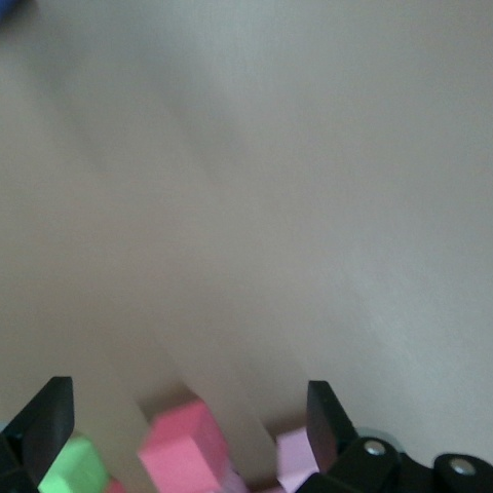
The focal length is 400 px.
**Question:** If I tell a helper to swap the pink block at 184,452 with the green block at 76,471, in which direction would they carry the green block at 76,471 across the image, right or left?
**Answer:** right

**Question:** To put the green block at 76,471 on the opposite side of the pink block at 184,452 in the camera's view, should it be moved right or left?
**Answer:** right

